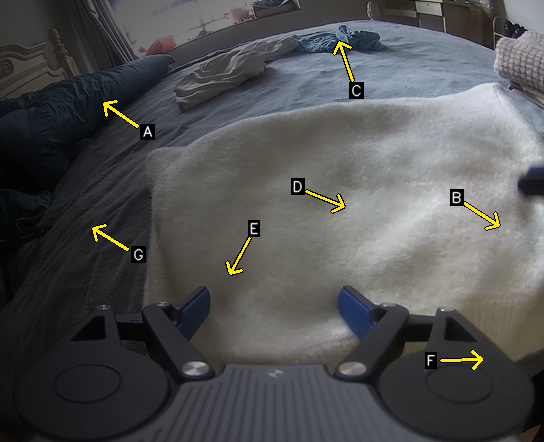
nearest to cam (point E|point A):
point E
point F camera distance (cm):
5.1
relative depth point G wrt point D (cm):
13.4
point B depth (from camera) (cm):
13.3
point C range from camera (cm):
63.8
